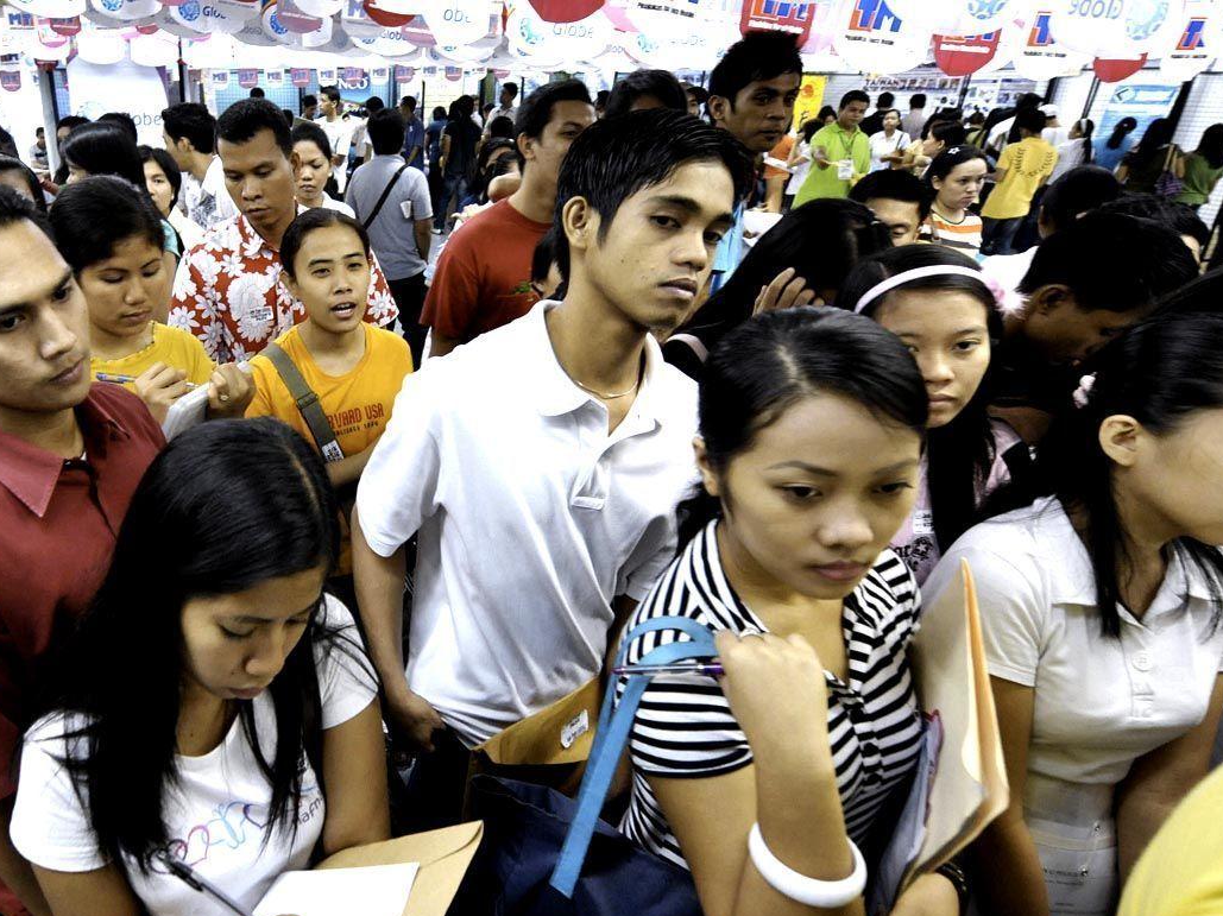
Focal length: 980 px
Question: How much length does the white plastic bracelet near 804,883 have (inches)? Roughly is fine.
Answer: 3

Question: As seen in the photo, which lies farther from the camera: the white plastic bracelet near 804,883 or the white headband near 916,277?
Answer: white headband

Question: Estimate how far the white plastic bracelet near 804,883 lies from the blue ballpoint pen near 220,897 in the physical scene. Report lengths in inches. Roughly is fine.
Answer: 17

